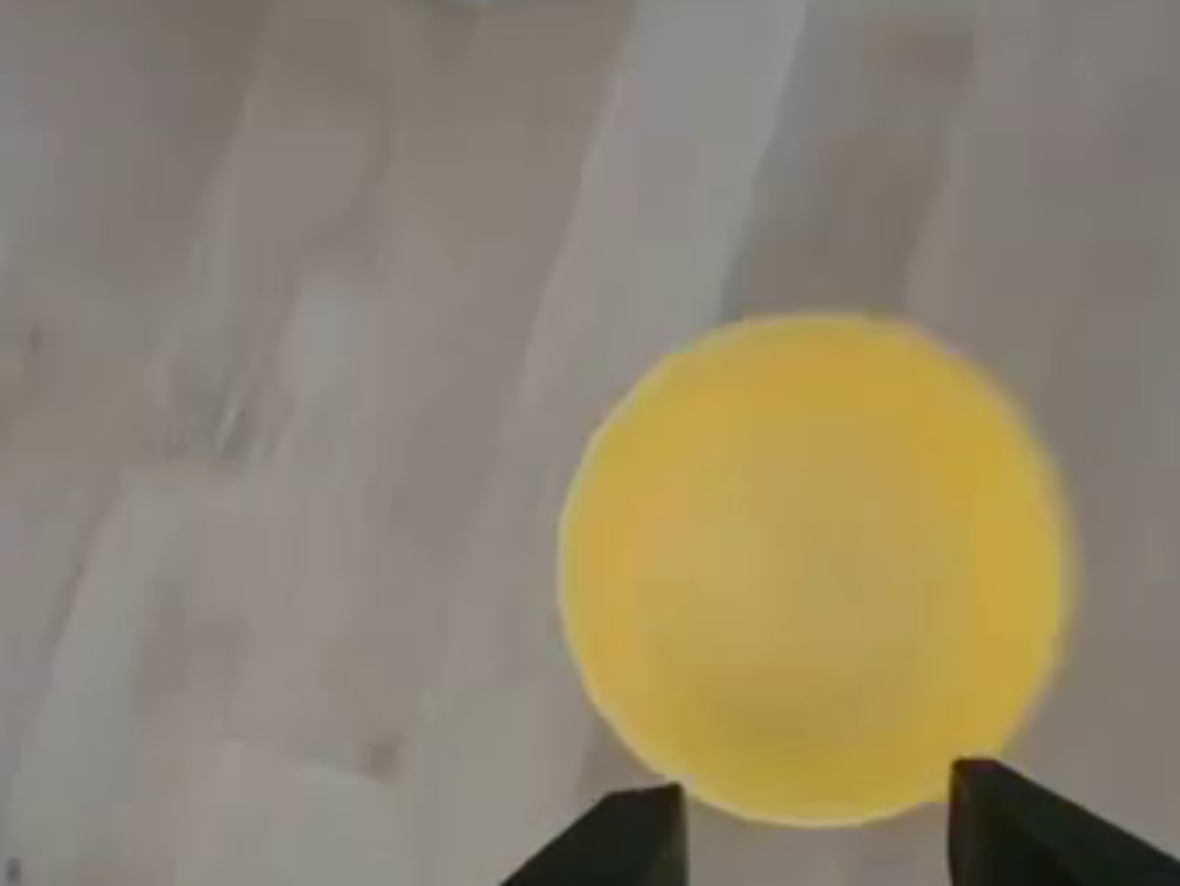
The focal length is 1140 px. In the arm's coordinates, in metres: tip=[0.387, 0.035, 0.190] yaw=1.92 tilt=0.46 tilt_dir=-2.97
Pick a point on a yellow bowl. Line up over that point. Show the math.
Yellow bowl: at (814, 516)
Going straight down, the gripper lands at: (677, 752)
Gap right in the image: about 0.036 m
Gap up in the image: about 0.063 m
Image right, in the arm's axes = (cos(yaw), sin(yaw)) = (cos(1.92), sin(1.92)) = (-0.342, 0.940)
Image up, in the arm's axes = (-sin(yaw), cos(yaw)) = (-0.940, -0.342)
Move = gap right * image right + gap up * image up = 0.036 * (-0.342, 0.940) + 0.063 * (-0.940, -0.342) = (-0.072, 0.012) m
Goal = tip + move = (0.387, 0.035) + (-0.072, 0.012) = (0.315, 0.047) m
Length of the move = sqrt((-0.072)^2 + 0.012^2) = 0.073 m
Lined up to begin with (within 0.02 m)? 0.073 >= 0.02, so no
